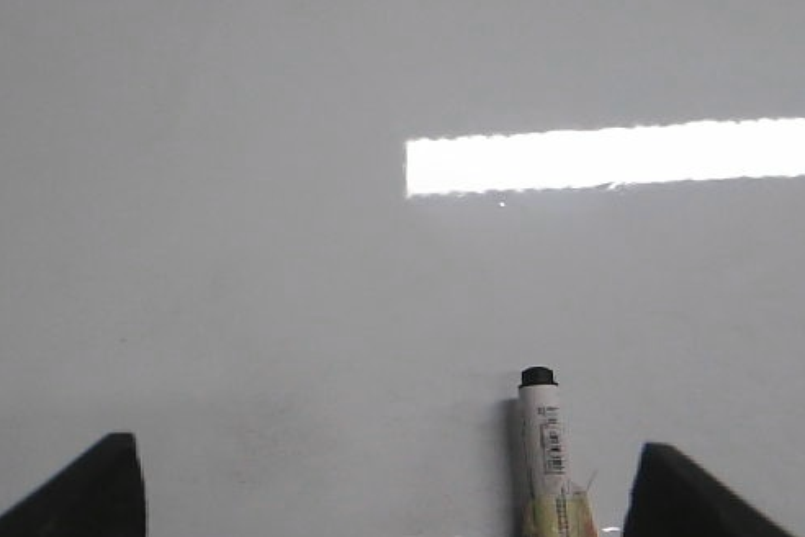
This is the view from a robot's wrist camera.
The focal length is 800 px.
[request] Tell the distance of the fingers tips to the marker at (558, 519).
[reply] 207 mm
